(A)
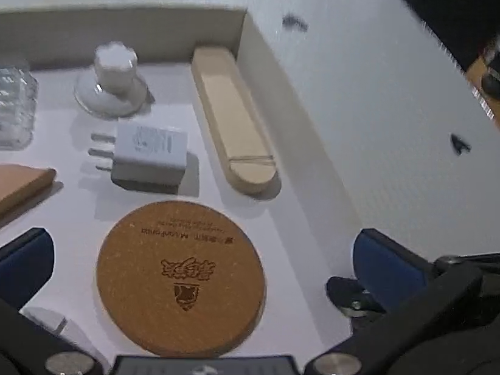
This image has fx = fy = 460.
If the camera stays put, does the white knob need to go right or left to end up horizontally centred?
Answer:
right
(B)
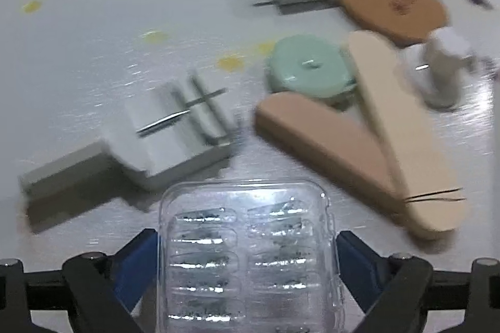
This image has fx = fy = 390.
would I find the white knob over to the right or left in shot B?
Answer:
right
